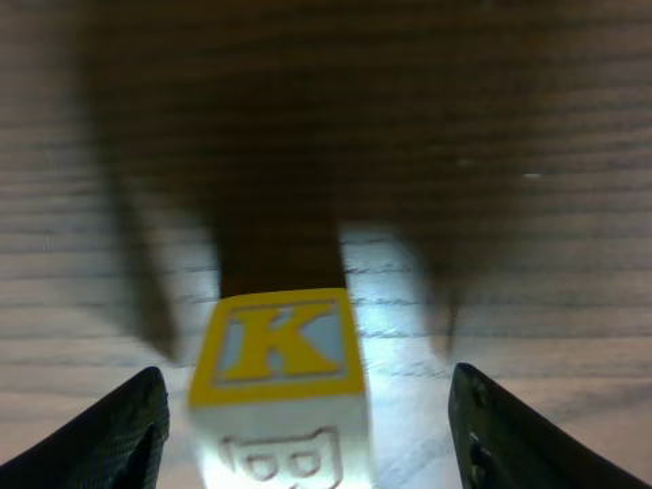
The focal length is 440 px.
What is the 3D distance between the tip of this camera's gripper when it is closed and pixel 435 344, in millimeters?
35

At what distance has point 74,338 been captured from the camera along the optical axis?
10.1 centimetres

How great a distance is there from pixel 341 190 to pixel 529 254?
4.3cm

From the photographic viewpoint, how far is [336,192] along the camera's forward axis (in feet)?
0.29

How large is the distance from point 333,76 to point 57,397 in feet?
0.34

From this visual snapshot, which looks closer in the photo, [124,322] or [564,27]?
[564,27]

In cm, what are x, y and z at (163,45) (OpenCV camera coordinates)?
(-2.8, -3.4, 7.4)

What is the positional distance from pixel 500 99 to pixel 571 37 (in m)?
0.01

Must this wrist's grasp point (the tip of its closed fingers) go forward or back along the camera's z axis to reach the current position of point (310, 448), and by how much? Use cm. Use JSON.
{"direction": "back", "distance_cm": 2.2}

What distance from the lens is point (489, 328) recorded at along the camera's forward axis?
104 millimetres

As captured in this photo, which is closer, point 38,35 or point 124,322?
point 38,35

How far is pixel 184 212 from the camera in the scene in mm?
88

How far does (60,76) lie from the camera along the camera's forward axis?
0.246ft

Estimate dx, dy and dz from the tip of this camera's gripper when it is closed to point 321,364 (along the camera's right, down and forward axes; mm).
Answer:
(5, -14, -20)

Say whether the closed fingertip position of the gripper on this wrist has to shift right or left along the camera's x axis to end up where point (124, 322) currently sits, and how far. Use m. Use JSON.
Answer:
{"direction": "left", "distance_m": 0.041}

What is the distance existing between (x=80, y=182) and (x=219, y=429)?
0.05 metres

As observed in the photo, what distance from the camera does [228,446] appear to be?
0.07m

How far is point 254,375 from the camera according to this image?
0.07 metres

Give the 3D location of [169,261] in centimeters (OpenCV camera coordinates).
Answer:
(-3.4, 0.4, 9.3)

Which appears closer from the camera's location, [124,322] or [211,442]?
[211,442]

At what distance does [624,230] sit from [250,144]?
0.08 m

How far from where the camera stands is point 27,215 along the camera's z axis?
0.284 ft

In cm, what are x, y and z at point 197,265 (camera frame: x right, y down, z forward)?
(-2.8, 0.5, 9.3)

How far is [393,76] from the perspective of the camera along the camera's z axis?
0.256 feet

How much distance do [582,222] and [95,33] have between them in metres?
0.10
